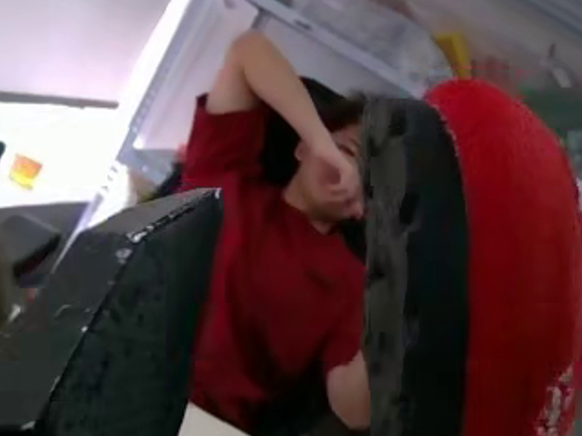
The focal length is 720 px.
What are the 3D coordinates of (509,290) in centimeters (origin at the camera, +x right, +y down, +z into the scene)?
(3.3, 1.1, 10.6)

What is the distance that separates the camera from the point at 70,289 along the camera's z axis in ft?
0.24

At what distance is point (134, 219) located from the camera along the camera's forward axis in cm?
8.7

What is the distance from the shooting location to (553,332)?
107mm

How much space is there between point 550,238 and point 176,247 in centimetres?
5.8

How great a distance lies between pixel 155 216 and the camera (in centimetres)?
8.7

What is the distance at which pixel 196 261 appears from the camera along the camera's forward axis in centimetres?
9.6

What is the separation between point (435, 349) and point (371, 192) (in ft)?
0.14

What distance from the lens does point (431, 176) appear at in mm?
113

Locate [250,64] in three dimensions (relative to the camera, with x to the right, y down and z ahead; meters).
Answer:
(-0.068, -0.270, 1.277)

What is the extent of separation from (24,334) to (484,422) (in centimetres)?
6.7

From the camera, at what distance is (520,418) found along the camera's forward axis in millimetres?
107

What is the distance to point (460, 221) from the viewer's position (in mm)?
109

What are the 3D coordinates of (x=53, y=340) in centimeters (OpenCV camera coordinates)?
(-2.0, 1.0, 6.7)

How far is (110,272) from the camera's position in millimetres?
73
